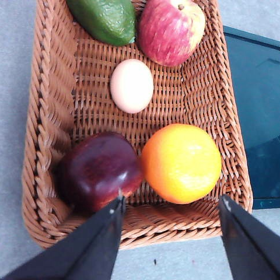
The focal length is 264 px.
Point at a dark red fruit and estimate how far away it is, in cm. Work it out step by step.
Position in the image: (99, 170)
Endpoints: (57, 191), (135, 153)
Apparent size = sqrt((135 - 57)**2 + (191 - 153)**2) = 87 px
Physical size ~ 7.0 cm
Depth = focal length * physical size / apparent size = 264 * 7.0 / 87 = 21.2 cm
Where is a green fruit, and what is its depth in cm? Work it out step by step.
Position in the image: (104, 19)
Endpoints: (79, 23), (134, 23)
Apparent size = 134 - 79 = 55 px
Physical size ~ 6.0 cm
Depth = focal length * physical size / apparent size = 264 * 6.0 / 55 = 28.8 cm
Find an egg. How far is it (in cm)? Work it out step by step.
Position in the image: (132, 86)
Endpoints: (132, 59), (132, 113)
Apparent size = 113 - 59 = 54 px
Physical size ~ 5.6 cm
Depth = focal length * physical size / apparent size = 264 * 5.6 / 54 = 27.4 cm
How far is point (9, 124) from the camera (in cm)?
25.0
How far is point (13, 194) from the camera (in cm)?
23.4
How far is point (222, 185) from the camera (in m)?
0.275
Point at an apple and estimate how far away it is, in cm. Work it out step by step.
Position in the image: (172, 30)
Endpoints: (137, 33), (203, 33)
Apparent size = 203 - 137 = 66 px
Physical size ~ 7.3 cm
Depth = focal length * physical size / apparent size = 264 * 7.3 / 66 = 29.2 cm
